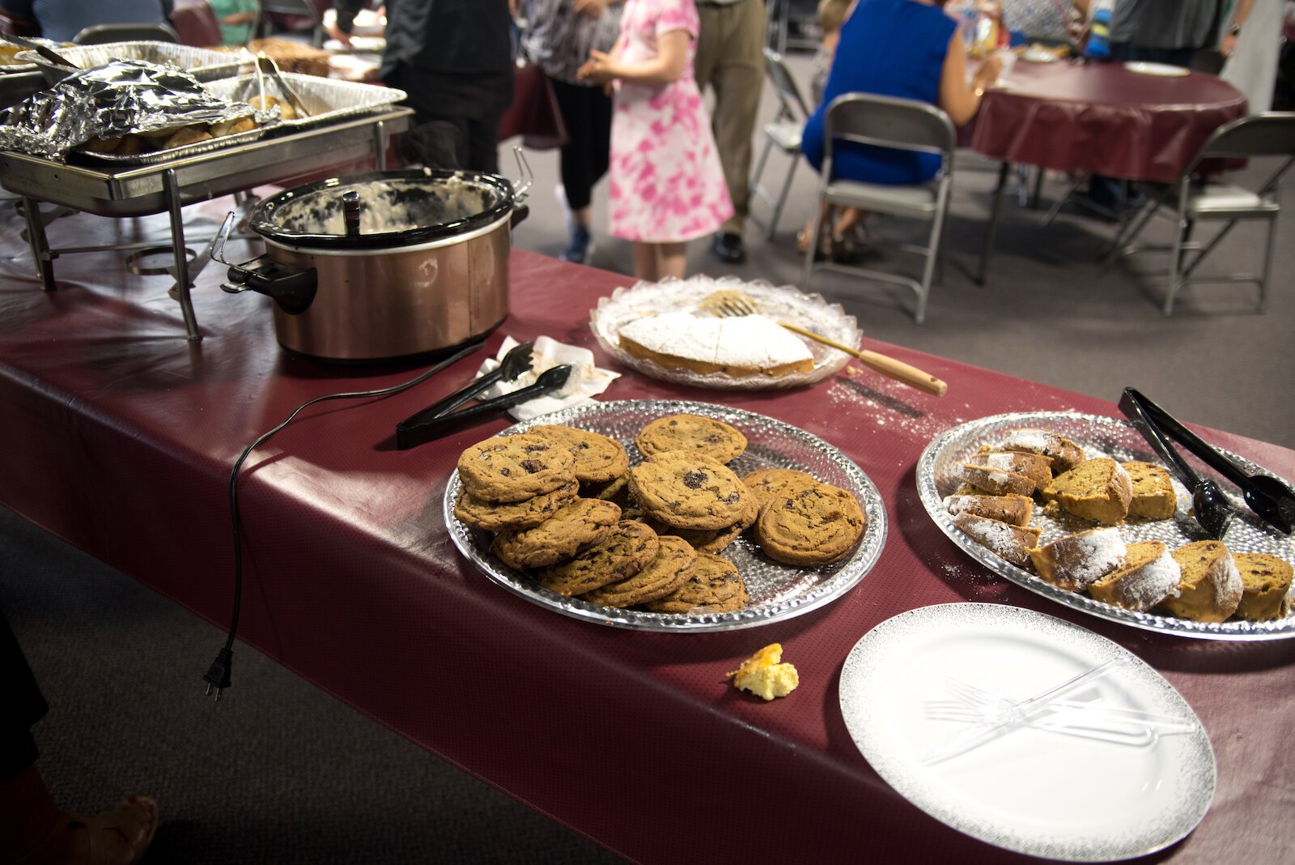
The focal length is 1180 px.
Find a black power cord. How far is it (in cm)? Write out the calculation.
Position in the image: (228, 649)
Opposite edges: (202, 680), (479, 341)
Size in pixels = √((479 − 202)² + (680 − 341)²) = 438 px
Physical size ≈ 43.5 cm
Depth = focal length × physical size ÷ size in pixels = 1180 × 43.5 ÷ 438 = 117.2 cm
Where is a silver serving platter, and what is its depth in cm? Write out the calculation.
Position in the image: (754, 568)
Opposite edges: (447, 521), (882, 521)
Size in pixels = 882 − 447 = 435 px
Physical size ≈ 39.3 cm
Depth = focal length × physical size ÷ size in pixels = 1180 × 39.3 ÷ 435 = 106.6 cm
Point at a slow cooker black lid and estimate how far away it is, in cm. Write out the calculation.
Position in the image: (381, 238)
Opposite edges: (249, 223), (513, 200)
Size in pixels = √((513 − 249)² + (223 − 200)²) = 265 px
Physical size ≈ 29.7 cm
Depth = focal length × physical size ÷ size in pixels = 1180 × 29.7 ÷ 265 = 132.2 cm
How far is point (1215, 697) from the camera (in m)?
0.962
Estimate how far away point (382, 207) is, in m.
1.480
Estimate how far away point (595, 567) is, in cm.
101.4
